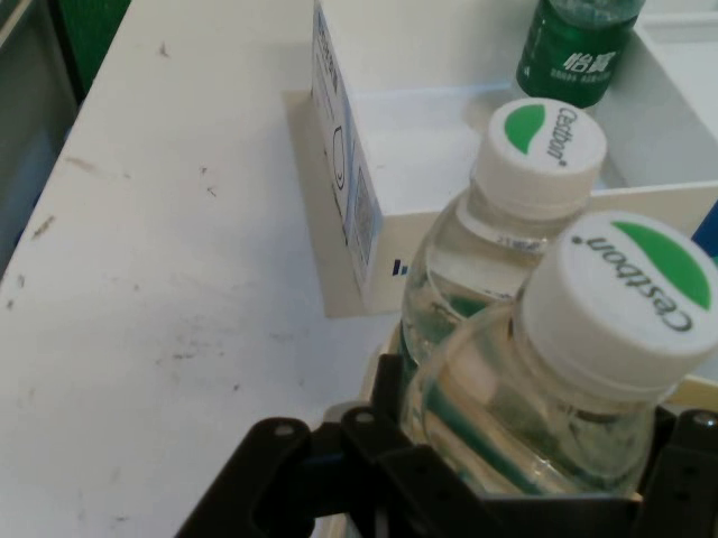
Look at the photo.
Q: Any idea how far point [614, 112] is from point [477, 270]? Use millimetres.
A: Best guess: 307 mm.
Q: How much is the distance from point [107, 499] to point [433, 52]? Use millimetres.
A: Roughly 347 mm in a straight line.
Q: how much further is point [228, 110] than point [477, 270] from the cam
Use millimetres.
A: That's about 273 mm.
Q: Is point [107, 499] at less than 100 mm from the camera? True or false?
A: False.
